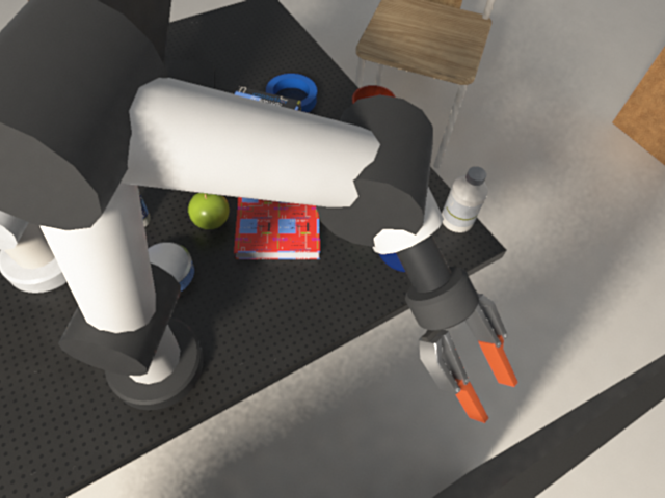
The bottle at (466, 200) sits 82.1 cm from the camera.
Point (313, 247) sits 83.4 cm from the camera.
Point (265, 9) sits 122.5 cm from the camera.
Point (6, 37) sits 27.9 cm from the camera.
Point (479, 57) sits 181.9 cm from the camera.
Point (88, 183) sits 27.5 cm from the camera.
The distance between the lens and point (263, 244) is 83.2 cm.
